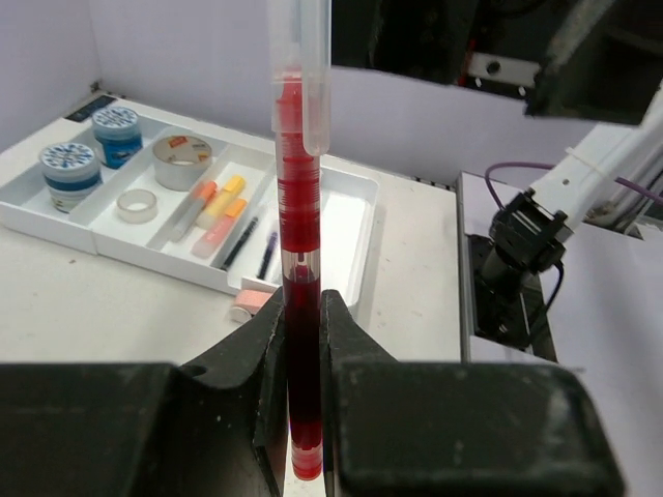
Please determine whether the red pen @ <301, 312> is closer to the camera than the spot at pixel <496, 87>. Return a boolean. true
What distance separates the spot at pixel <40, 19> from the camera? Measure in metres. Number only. 0.645
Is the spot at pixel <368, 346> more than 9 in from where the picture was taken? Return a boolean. false
